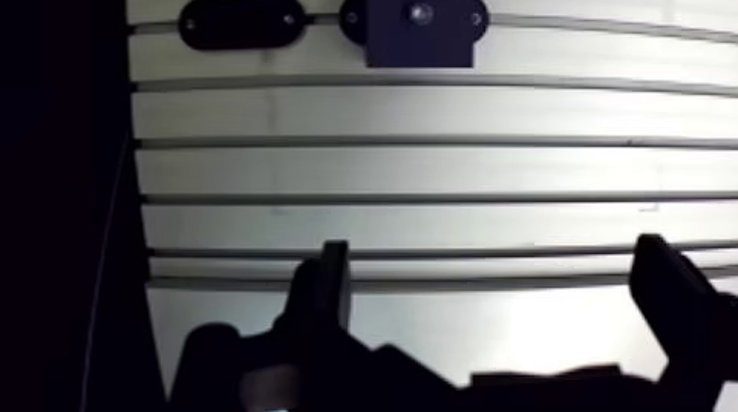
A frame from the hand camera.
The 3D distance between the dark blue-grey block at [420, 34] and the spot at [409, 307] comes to 23.8 cm.
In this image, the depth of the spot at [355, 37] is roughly 44.8 cm.
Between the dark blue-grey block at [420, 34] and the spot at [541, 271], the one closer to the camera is the dark blue-grey block at [420, 34].
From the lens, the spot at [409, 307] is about 51.0 cm away.
